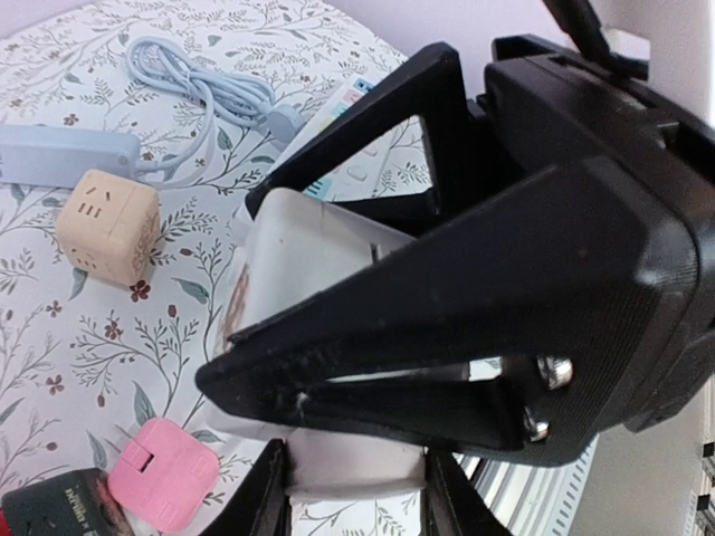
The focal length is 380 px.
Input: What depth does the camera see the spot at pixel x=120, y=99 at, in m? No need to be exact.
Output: 0.31
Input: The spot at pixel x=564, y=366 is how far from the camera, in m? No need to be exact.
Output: 0.04
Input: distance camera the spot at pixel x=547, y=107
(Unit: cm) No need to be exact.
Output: 6
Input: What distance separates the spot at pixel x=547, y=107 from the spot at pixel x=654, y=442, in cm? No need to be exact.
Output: 59
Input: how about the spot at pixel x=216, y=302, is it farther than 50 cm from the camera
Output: no
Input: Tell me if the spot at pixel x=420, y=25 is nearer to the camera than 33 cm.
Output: no
